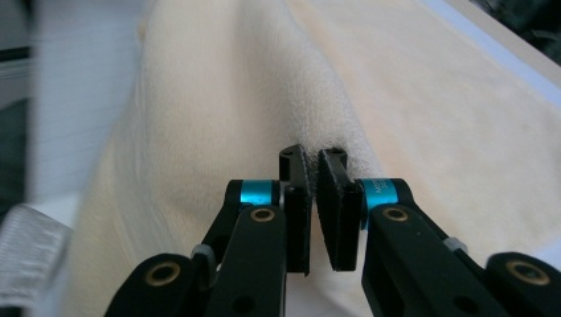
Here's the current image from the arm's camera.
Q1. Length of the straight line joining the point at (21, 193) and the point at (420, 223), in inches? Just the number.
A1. 13.6

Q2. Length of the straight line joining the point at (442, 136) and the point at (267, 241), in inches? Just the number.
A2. 9.8

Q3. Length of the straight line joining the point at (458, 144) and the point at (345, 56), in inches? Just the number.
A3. 5.7

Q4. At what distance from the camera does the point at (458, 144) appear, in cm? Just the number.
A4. 25.4

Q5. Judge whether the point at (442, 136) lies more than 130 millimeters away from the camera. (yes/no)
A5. Yes.

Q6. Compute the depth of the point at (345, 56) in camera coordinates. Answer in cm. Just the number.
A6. 31.3

